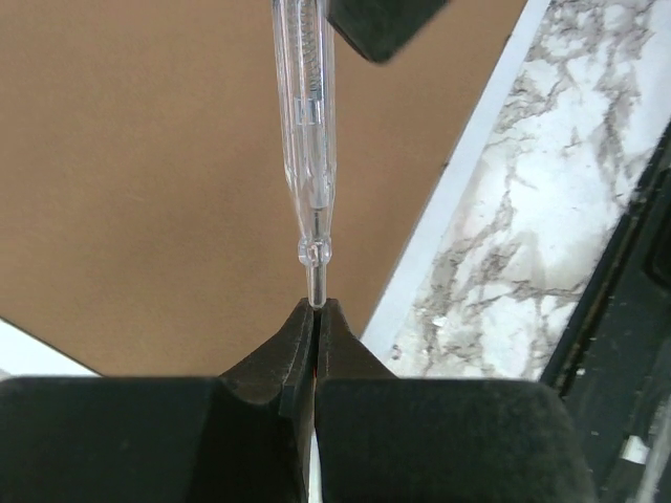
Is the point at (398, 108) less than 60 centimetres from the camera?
yes
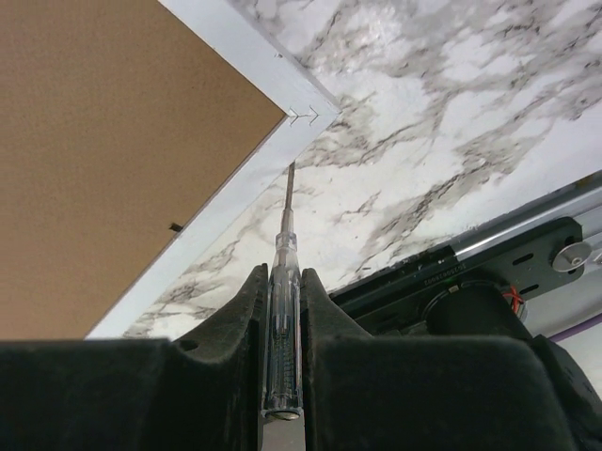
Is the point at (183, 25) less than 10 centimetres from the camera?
no
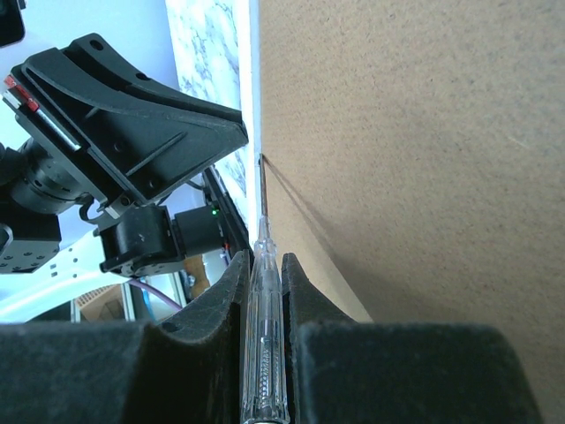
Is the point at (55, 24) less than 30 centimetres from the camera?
no
